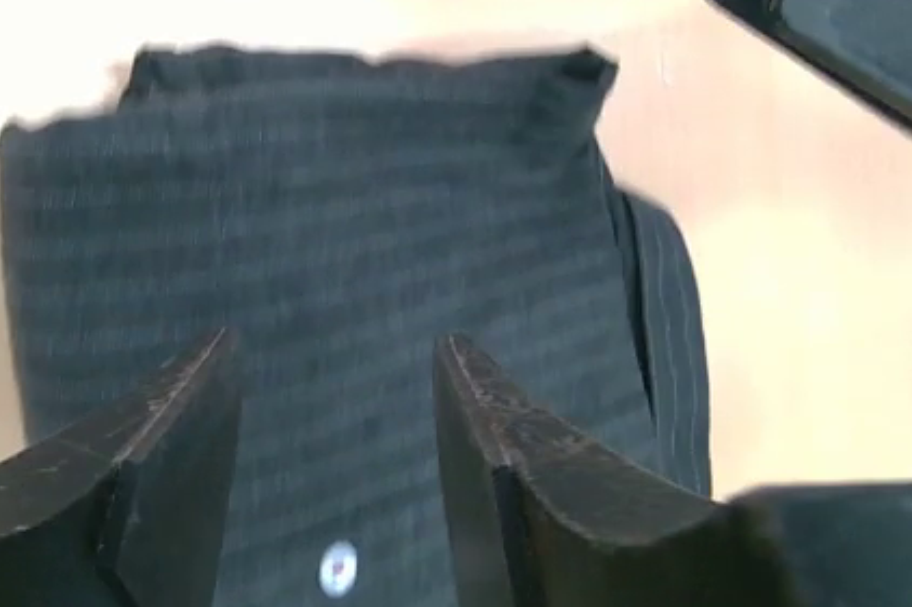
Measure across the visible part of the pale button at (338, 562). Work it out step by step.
Real span ≈ 1.6 cm
Edge pixels: (338, 541), (338, 597)
Span in pixels = 597 - 541 = 56 px
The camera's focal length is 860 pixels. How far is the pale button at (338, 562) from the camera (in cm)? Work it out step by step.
Depth = focal length × real span / span in pixels = 860 × 1.6 / 56 = 24.6 cm
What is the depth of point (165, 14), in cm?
24.9
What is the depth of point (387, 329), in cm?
25.4
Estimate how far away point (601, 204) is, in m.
0.30
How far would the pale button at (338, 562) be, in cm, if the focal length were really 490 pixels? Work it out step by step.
Depth = focal length × real span / span in pixels = 490 × 1.6 / 56 = 14.0 cm
